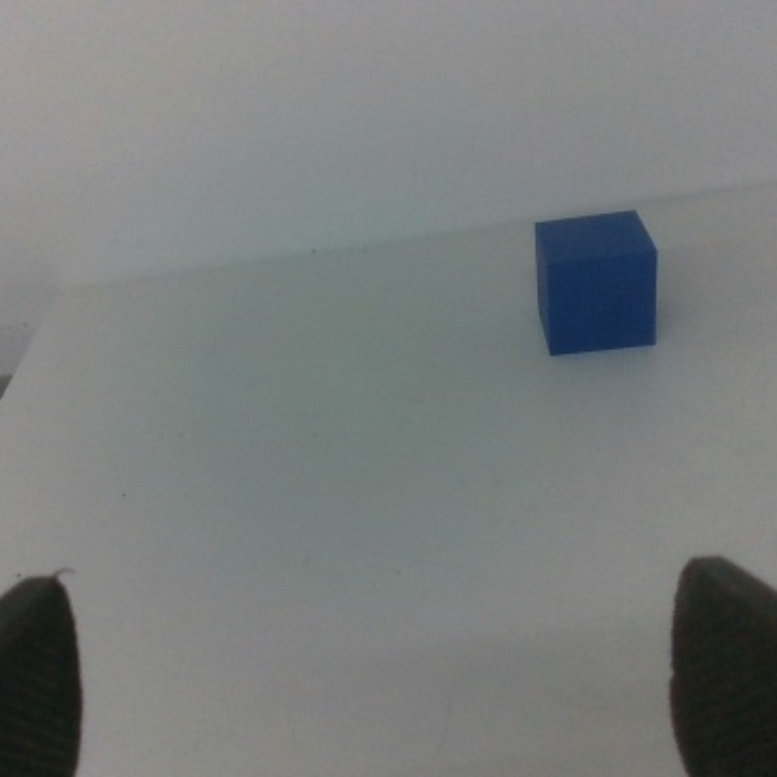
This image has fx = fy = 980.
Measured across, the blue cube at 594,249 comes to 5.1 cm.
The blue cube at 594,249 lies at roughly 44.6 cm from the camera.
